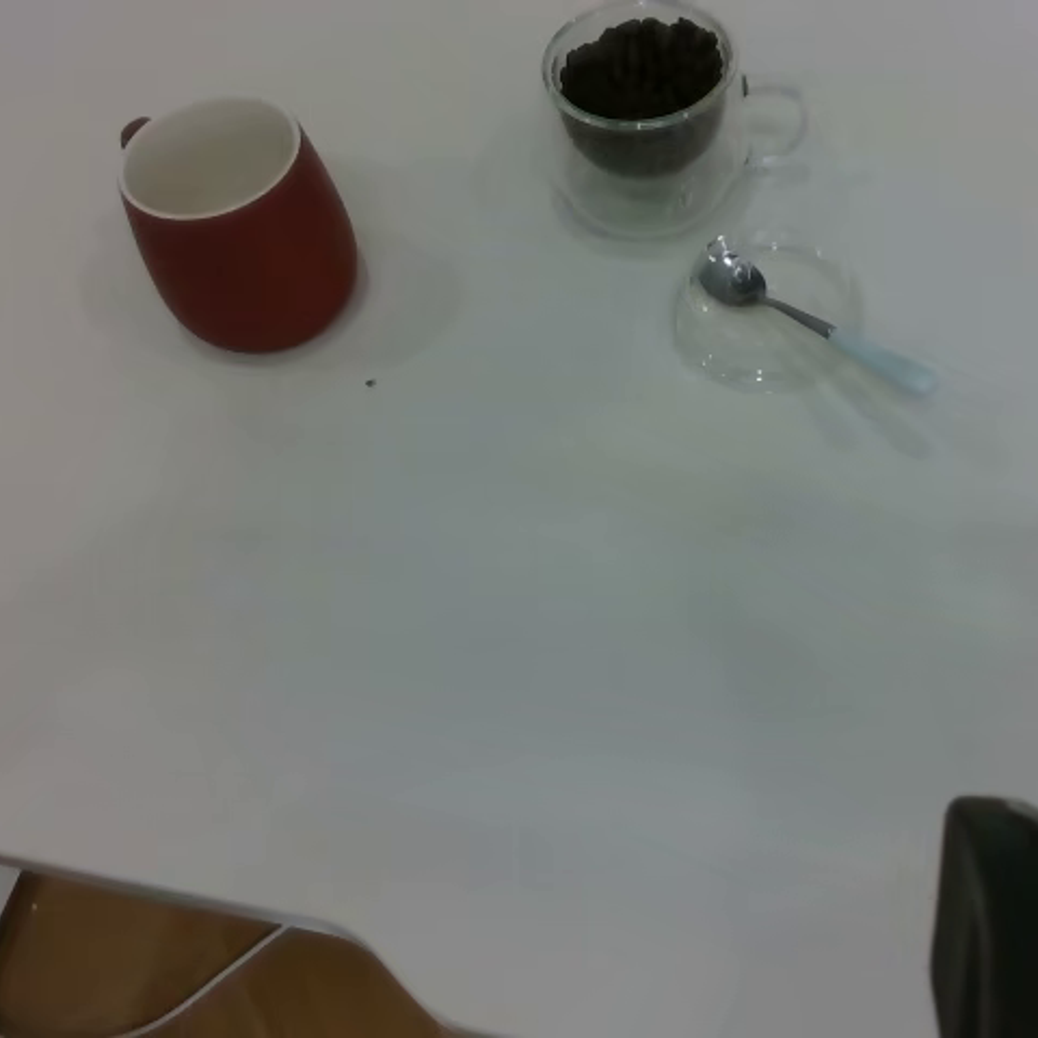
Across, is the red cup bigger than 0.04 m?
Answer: Yes.
